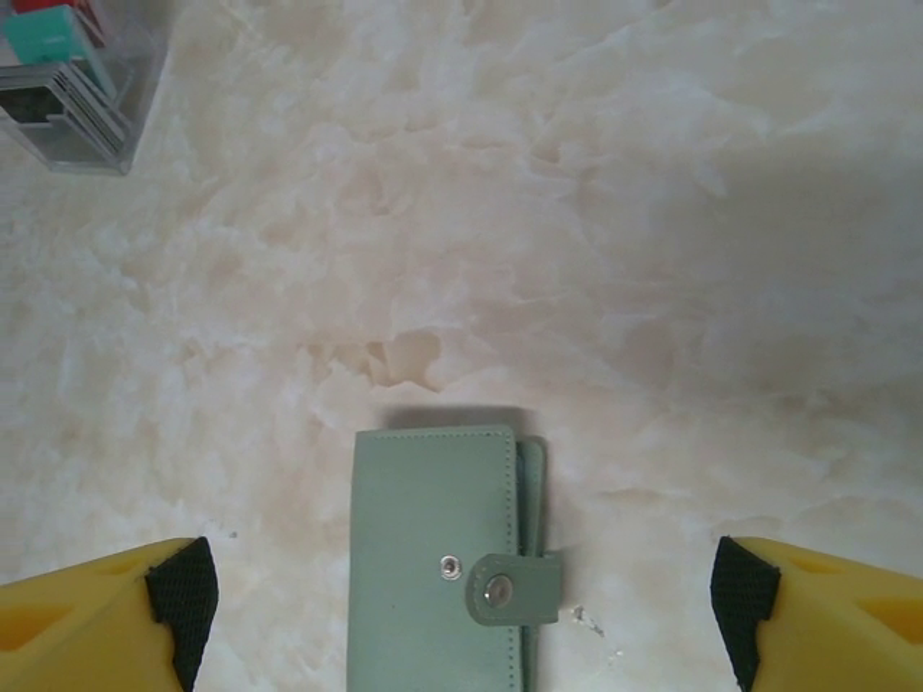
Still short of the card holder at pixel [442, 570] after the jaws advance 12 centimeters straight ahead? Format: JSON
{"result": false}

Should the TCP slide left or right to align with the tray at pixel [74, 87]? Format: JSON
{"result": "left"}

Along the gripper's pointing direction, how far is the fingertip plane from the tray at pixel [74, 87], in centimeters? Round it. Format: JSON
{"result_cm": 33}

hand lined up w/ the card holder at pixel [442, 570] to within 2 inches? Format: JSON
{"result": false}

